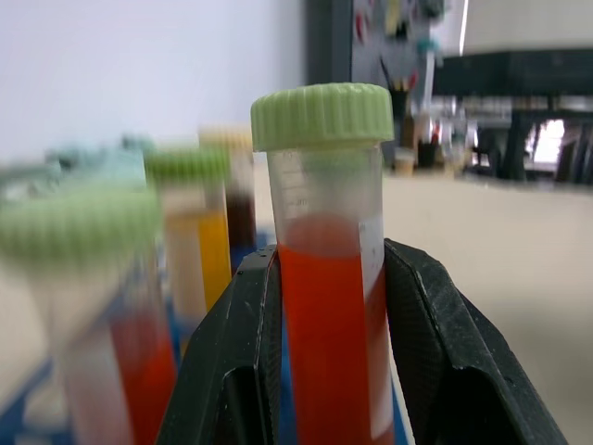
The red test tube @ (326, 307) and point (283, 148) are 36 mm apart.
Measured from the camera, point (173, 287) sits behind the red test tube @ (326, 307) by 78 mm.
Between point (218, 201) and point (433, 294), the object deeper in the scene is point (218, 201).
